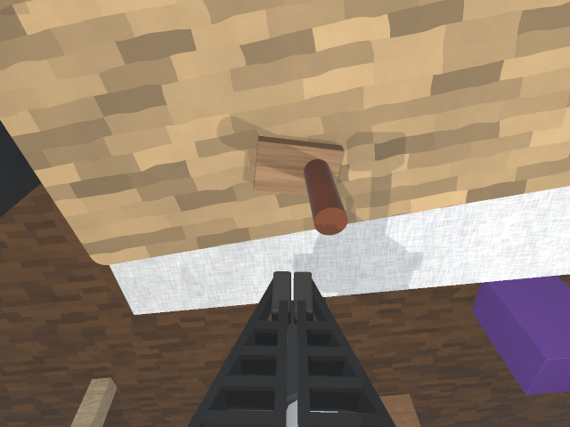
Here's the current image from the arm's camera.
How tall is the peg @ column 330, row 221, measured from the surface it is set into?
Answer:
approximately 6.9 cm
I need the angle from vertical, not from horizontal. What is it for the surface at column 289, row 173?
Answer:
approximately 90 degrees
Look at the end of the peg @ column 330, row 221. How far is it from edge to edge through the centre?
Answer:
approximately 2.0 cm
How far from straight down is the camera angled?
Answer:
approximately 33 degrees
